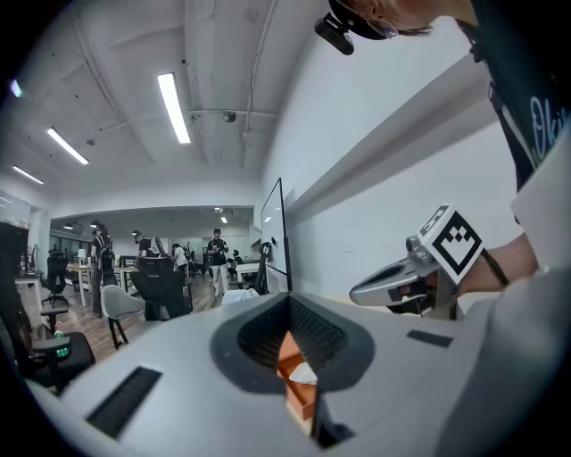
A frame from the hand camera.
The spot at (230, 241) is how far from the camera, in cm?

Approximately 478.4 cm

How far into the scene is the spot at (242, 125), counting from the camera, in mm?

Approximately 1918 mm

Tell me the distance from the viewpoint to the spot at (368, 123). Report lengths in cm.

Approximately 44.3 cm

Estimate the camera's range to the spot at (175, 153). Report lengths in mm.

Approximately 2349 mm

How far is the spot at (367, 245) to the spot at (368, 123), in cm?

Approximately 62.4 cm

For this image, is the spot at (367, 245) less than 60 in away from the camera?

Yes

